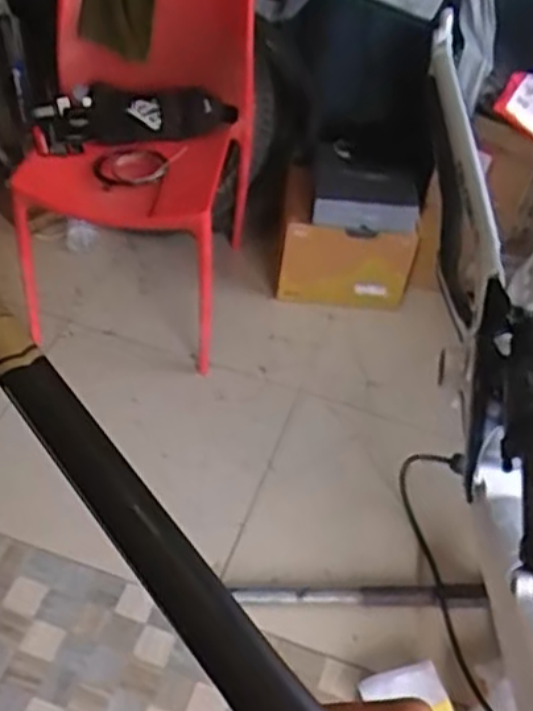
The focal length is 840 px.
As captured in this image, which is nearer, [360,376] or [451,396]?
[451,396]

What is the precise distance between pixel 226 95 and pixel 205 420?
0.813m

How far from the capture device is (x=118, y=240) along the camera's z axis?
227.2 centimetres

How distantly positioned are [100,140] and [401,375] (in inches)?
33.31

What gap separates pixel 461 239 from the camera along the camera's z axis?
0.960 metres

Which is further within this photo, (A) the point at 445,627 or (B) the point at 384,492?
(B) the point at 384,492

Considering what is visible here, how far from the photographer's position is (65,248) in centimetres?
221.0

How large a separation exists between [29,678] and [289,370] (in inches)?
36.43

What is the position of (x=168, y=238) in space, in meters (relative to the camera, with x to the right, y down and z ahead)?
(-0.267, -0.315, 2.260)

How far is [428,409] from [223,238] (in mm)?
780

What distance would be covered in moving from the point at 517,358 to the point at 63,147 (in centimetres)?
133.1

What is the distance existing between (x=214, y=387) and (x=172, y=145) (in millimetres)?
531

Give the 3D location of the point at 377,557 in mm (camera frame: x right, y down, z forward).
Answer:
(220, 402, 1670)

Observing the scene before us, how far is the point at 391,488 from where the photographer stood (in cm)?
172.4

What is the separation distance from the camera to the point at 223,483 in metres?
1.722

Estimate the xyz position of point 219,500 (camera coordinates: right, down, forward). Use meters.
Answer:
(-0.096, 0.297, 1.697)

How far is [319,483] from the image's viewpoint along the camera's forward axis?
1740 millimetres

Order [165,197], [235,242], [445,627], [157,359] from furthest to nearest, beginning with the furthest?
[235,242] > [157,359] > [165,197] > [445,627]

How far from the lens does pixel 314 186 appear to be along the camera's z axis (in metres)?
2.137

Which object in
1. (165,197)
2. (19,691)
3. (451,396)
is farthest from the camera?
(165,197)

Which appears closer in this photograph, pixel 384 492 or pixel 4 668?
pixel 4 668

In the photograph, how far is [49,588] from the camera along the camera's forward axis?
1566mm

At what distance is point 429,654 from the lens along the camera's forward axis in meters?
1.486
